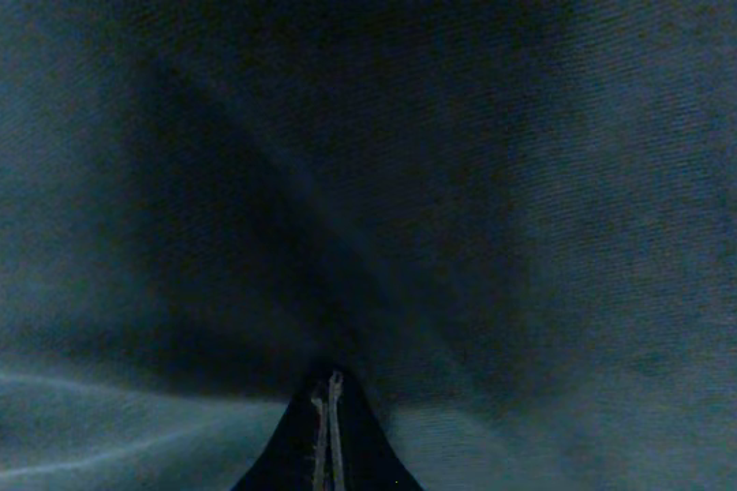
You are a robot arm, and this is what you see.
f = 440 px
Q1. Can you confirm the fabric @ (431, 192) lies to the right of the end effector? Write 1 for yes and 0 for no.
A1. 1

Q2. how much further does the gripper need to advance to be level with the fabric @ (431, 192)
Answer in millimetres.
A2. 7

